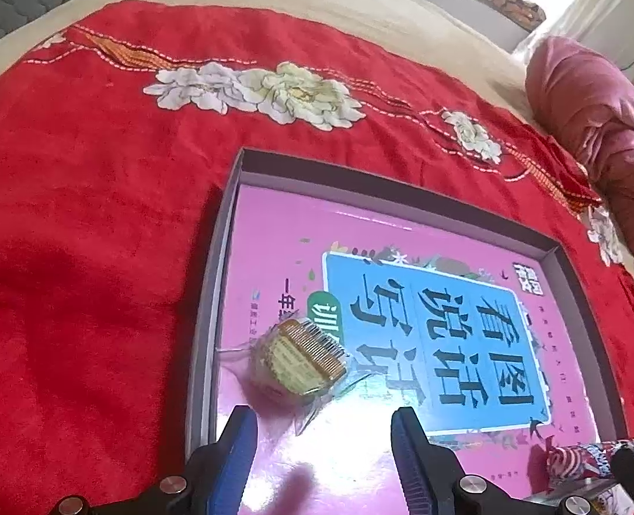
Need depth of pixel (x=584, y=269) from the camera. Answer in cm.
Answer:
33.6 centimeters
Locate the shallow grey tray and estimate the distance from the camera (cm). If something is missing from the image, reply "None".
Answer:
(x=211, y=296), 15.7 centimeters
